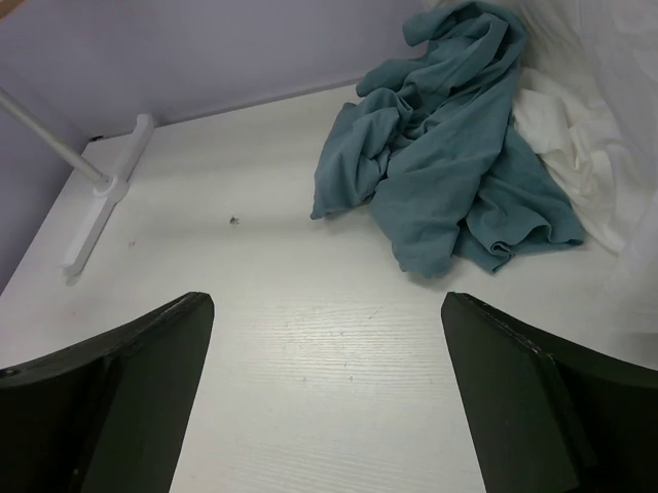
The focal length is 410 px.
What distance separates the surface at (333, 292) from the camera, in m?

~0.481 m.

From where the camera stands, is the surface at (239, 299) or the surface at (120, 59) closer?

The surface at (239, 299).

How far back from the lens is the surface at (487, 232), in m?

~0.424 m.

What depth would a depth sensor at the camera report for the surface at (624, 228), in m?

~0.365 m.

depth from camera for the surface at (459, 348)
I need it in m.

~0.133 m.

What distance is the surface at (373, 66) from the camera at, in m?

~0.677 m.

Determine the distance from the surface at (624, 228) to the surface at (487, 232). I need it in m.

~0.118 m.

